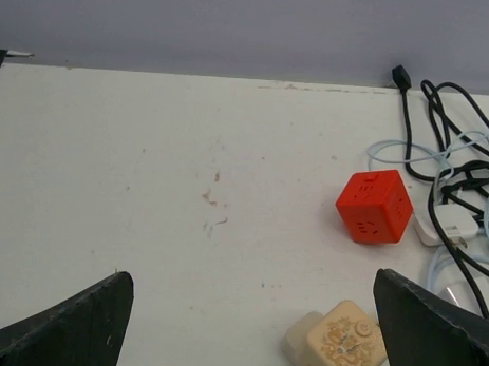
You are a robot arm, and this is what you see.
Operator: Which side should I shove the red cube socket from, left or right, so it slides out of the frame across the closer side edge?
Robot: Left
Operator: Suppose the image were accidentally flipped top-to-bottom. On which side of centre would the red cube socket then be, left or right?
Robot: Right
